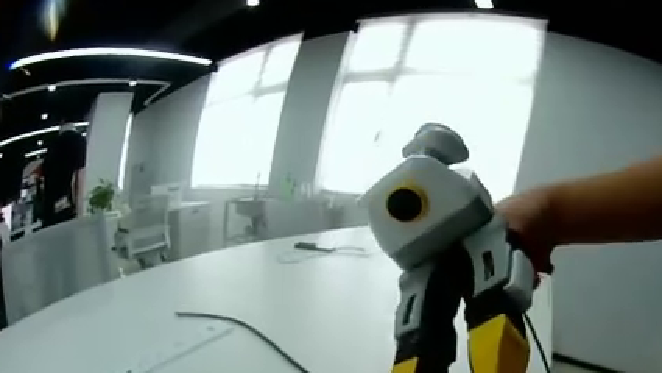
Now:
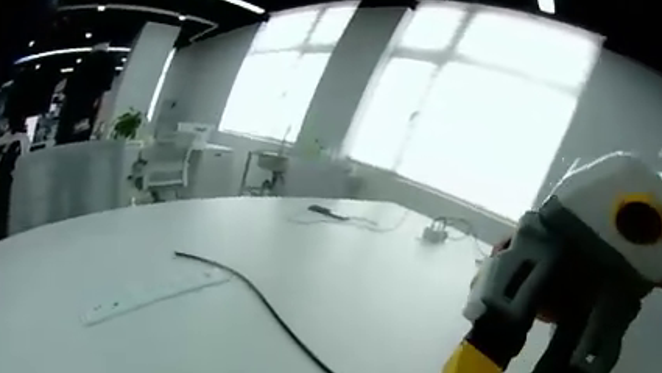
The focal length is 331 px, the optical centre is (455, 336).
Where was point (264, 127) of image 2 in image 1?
[234, 175]
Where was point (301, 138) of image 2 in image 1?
[273, 179]
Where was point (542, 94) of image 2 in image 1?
[499, 90]
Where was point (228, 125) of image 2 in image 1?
[199, 180]
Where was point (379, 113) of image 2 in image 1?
[344, 140]
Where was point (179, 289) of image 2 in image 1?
[186, 346]
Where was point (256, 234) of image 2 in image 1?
[249, 281]
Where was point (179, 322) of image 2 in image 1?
out of view
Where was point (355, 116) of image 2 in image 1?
[322, 147]
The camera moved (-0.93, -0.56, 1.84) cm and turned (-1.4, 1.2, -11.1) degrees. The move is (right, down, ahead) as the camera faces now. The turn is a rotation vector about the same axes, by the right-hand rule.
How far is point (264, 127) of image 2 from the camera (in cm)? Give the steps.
In image 1: (234, 175)
Lens distortion: too large to triangulate
Depth by eye ≈ 288.7 cm
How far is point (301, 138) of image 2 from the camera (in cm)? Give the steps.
In image 1: (273, 179)
Lens distortion: too large to triangulate
Depth by eye ≈ 278.0 cm
